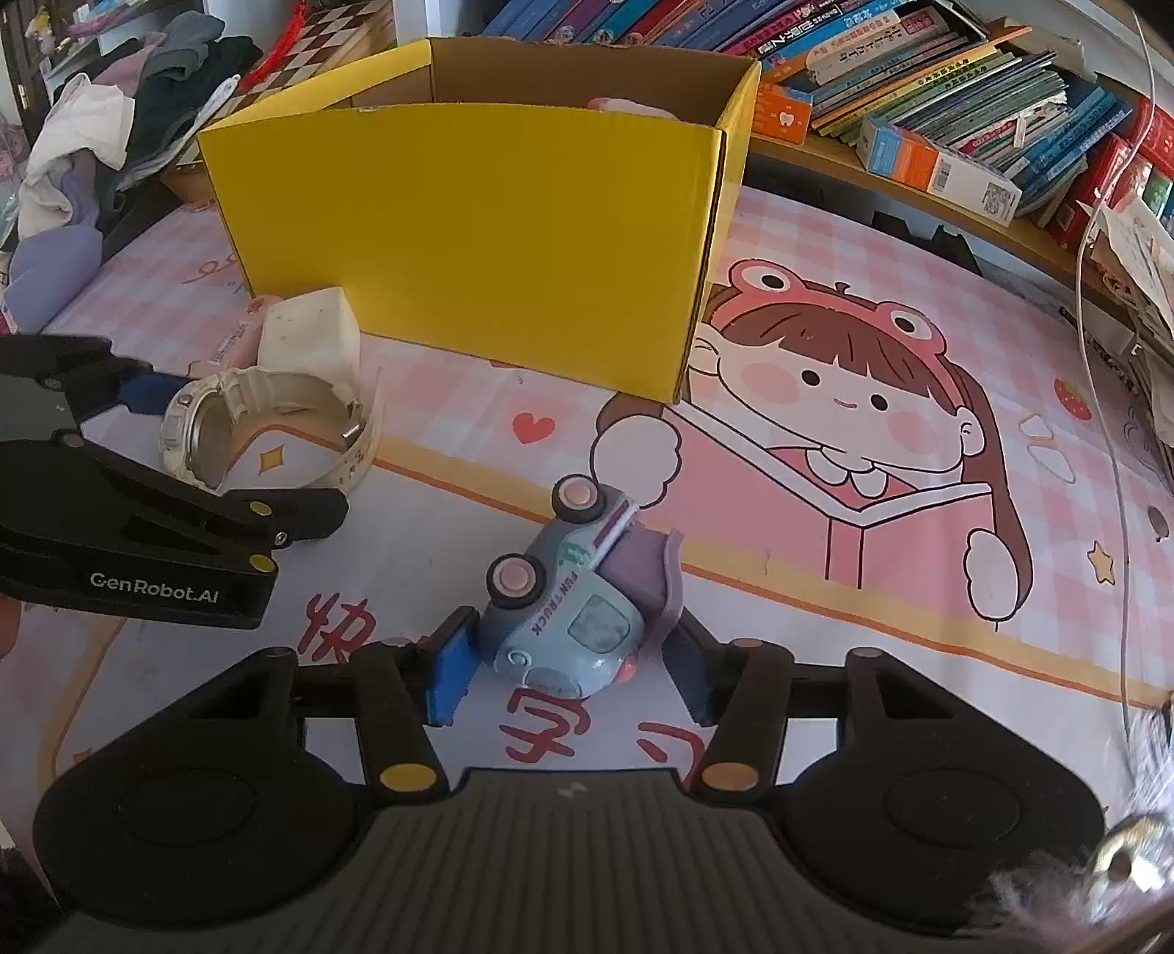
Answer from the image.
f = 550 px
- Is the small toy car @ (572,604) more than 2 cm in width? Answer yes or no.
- Yes
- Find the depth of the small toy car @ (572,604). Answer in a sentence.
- The image puts the small toy car @ (572,604) at a depth of 12.0 cm.
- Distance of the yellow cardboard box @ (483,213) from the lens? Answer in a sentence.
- The estimated depth of the yellow cardboard box @ (483,213) from the camera is 17.2 cm.
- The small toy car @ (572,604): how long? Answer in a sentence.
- Measured along its longest side, the small toy car @ (572,604) is about 4.9 cm.
